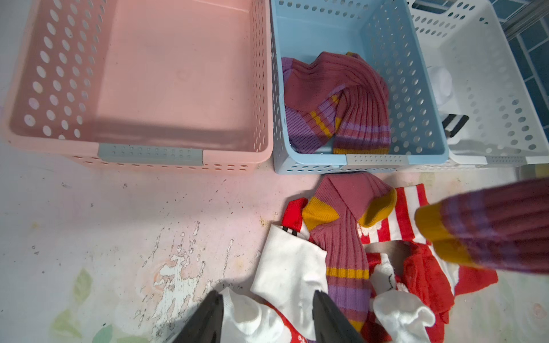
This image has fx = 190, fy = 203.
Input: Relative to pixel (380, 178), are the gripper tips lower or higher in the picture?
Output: The gripper tips are lower in the picture.
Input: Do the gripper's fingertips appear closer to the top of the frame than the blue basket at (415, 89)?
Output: No.
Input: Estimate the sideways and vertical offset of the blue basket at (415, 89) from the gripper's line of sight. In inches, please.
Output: Aiming the tool tip at the blue basket at (415, 89) without moving forward requires 8.1 in right and 3.0 in up.
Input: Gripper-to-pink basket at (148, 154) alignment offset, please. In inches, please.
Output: The sideways and vertical offset from the gripper's axis to the pink basket at (148, 154) is 3.9 in left and 1.4 in up.
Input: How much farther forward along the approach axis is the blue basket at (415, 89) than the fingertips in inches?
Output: Looking down the gripper's axis, the fingertips are behind the blue basket at (415, 89) by 9.1 in.
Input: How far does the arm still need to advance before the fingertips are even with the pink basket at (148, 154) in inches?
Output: Looking down the gripper's axis, the fingertips are behind the pink basket at (148, 154) by 3.6 in.
